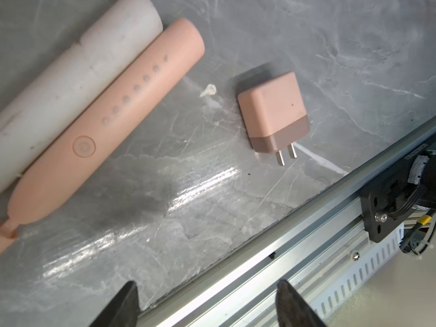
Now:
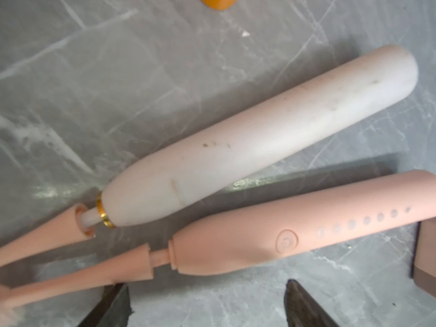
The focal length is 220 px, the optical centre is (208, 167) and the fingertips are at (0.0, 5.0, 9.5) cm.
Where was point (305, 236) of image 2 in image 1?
[96, 133]
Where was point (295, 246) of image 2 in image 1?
[94, 145]
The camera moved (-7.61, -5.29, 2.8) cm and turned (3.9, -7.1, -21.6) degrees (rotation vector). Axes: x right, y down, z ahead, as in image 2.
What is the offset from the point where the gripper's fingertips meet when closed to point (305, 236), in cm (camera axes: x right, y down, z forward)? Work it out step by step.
In image 1: (96, 133)
Lens distortion: small
Without the rotation = (96, 133) rotated by (-3.9, 7.1, 21.6) degrees = (145, 118)
Parallax in x = 145 − 305 = -160 px
Pixels from centre = 145 − 208 = -63 px
Depth = (focal length × move right − pixels from centre × move ahead) ÷ parallax = (220 × (-7.61) − (-63) × 2.8) ÷ (-160) = (-1674.2 − (-176.4)) ÷ (-160) = -1497.8 ÷ (-160) = 9.4 cm
Right of the camera ≈ 4.1 cm
Down from the camera ≈ 2.7 cm
From the fingertips = (right, down, depth) − fingertips = (4.1, 2.7, 9.4) − (0.0, 5.0, 9.5) = (4.1, -2.3, -0.1) cm
Would closing now pinch that exact spot? no
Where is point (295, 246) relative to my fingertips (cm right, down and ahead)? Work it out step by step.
In image 1: (94, 145)
Lens distortion: small
Without the rotation = (94, 145) rotated by (-3.9, 7.1, 21.6) degrees = (139, 127)
Parallax in x = 139 − 295 = -156 px
Pixels from centre = 139 − 208 = -69 px
Depth = (focal length × move right − pixels from centre × move ahead) ÷ parallax = (220 × (-7.61) − (-69) × 2.8) ÷ (-156) = (-1674.2 − (-193.2)) ÷ (-156) = -1481 ÷ (-156) = 9.5 cm
Right of the camera ≈ 3.8 cm
Down from the camera ≈ 3.2 cm
From the fingertips = (right, down, depth) − fingertips = (3.8, 3.2, 9.5) − (0.0, 5.0, 9.5) = (3.8, -1.8, 0.0) cm
Would closing now pinch that exact spot? maybe
